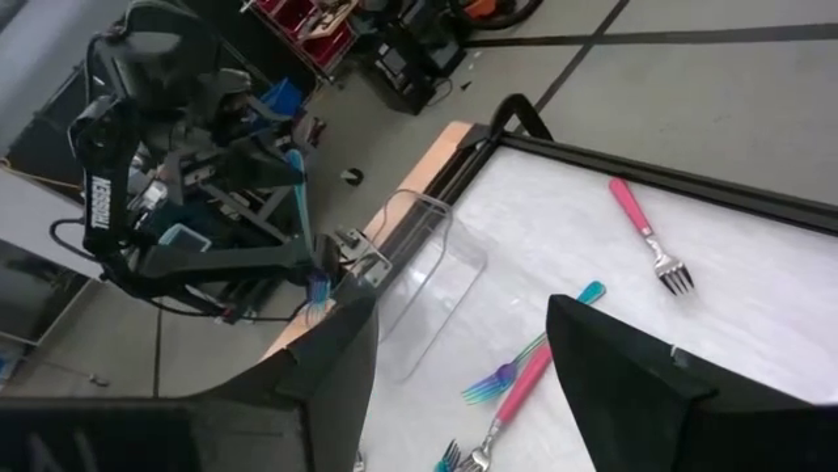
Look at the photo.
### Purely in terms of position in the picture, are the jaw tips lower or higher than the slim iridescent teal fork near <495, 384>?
Higher

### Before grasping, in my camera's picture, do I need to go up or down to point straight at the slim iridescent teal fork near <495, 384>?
Down

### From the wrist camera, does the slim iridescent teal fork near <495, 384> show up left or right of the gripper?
Right

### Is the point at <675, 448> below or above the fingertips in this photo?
Below

